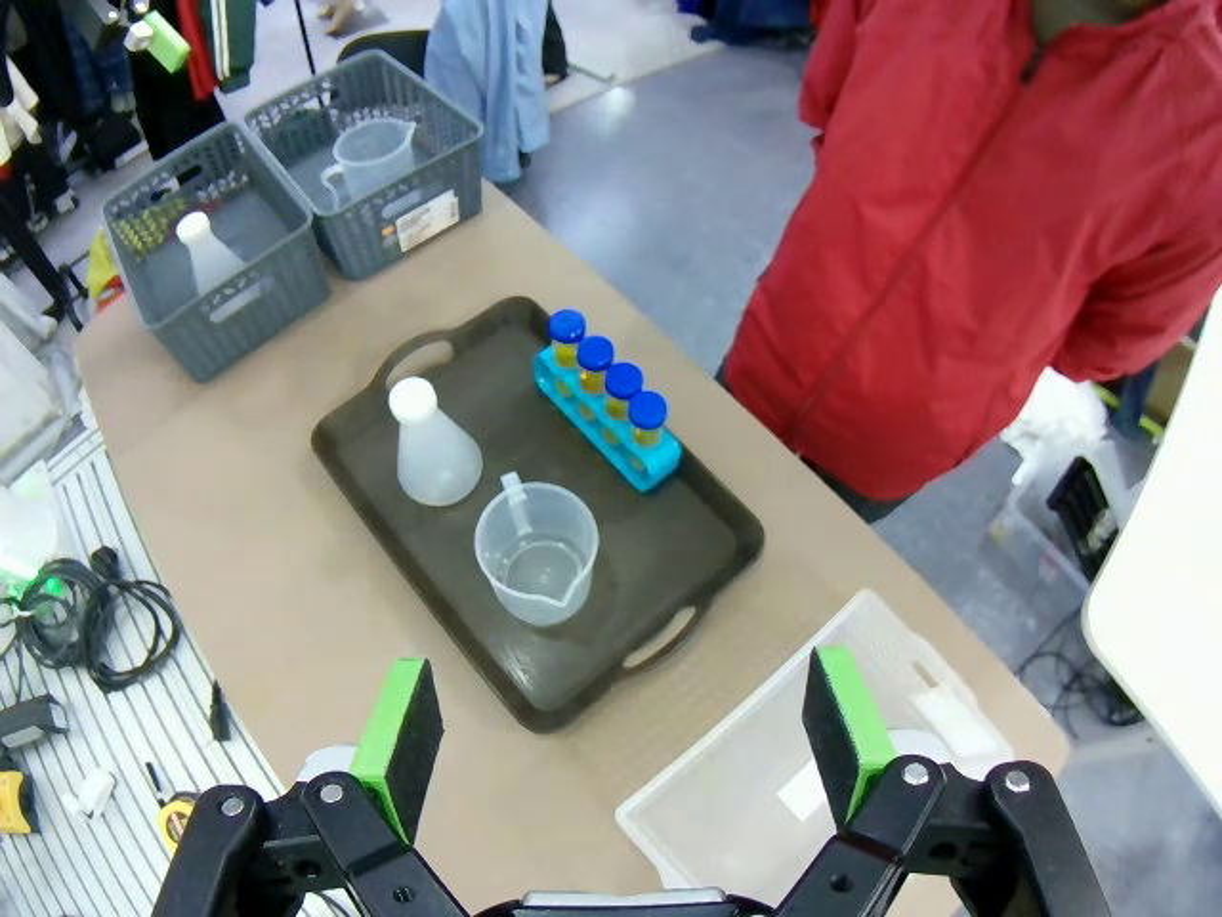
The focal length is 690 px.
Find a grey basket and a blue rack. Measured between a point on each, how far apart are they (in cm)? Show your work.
Grey basket: pixel (367, 234), depth ≈ 72.8 cm
Blue rack: pixel (642, 467), depth ≈ 63.7 cm
Difference in the image plane ≈ 40.7 cm
Depth difference = 72.8 - 63.7 = 9.1 cm
Straight-line distance = √(difference in the image plane² + depth difference²) = √(40.7² + 9.1²) = 41.7 cm
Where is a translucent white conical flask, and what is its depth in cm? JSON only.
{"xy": [440, 453], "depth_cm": 60.0}
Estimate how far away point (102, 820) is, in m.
0.61
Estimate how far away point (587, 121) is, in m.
2.31
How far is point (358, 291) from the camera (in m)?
0.78
